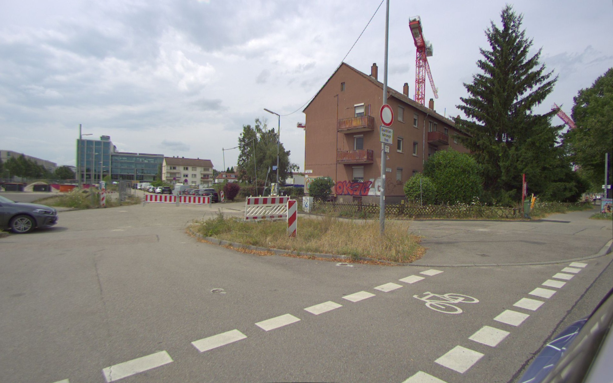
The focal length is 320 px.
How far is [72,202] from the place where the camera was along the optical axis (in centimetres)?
2428

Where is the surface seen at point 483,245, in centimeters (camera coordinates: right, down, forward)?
(480, 147, 840)

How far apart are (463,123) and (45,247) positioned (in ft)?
104

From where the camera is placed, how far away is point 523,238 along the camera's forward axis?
9.44 metres

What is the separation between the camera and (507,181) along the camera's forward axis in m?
27.9

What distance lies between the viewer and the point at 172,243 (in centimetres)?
898

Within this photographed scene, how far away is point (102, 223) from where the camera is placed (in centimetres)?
1348

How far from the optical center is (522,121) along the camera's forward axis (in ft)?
95.3

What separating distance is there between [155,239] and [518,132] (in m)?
31.2

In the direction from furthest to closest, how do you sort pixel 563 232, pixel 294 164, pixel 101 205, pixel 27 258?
1. pixel 294 164
2. pixel 101 205
3. pixel 563 232
4. pixel 27 258

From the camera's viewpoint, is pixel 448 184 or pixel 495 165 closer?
pixel 448 184

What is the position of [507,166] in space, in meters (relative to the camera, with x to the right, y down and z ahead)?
(17.34, -1.74, 26.79)

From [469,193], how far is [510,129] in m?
7.79

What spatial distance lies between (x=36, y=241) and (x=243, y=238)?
20.7ft

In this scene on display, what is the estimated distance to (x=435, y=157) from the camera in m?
28.5

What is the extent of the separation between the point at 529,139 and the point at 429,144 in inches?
341

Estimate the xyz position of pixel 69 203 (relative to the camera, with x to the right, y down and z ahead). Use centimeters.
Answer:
(-1762, 113, 2394)

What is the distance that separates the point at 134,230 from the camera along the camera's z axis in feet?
37.6

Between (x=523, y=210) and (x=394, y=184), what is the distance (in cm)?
1210

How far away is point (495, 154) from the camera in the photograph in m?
29.3

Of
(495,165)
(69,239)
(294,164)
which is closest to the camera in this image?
(69,239)

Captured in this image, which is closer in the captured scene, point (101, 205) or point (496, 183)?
point (101, 205)

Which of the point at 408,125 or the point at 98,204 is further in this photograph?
the point at 408,125
